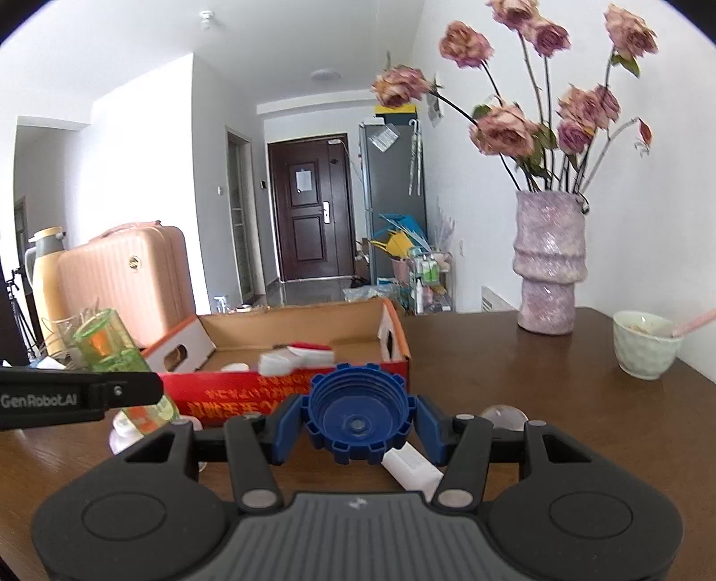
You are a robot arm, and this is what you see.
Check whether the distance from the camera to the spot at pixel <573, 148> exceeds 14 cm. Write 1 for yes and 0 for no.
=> 1
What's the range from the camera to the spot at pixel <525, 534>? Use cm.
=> 4.3 cm.
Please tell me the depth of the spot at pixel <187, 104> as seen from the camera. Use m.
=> 2.168 m.
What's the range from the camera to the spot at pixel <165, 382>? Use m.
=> 0.312 m.
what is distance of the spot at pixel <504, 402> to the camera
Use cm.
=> 34.3 cm.
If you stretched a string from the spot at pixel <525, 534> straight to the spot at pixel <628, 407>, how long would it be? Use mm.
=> 378 mm.
